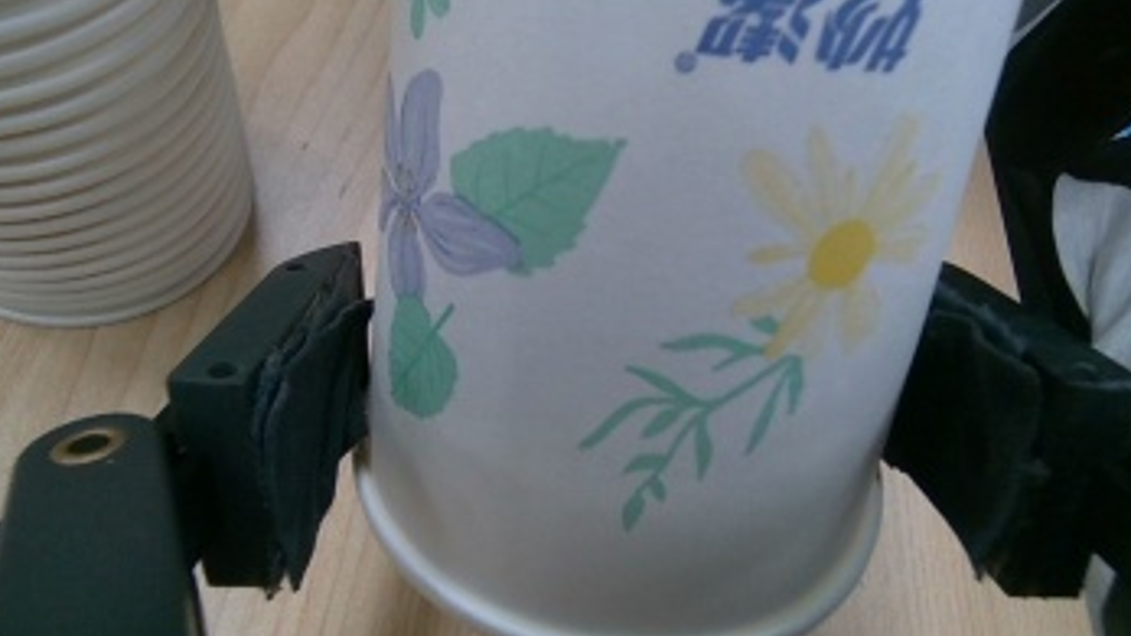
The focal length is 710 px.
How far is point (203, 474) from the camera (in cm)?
6.8
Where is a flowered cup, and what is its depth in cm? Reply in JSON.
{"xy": [692, 66], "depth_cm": 5.3}
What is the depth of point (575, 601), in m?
0.075
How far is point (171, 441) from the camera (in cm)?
6.8
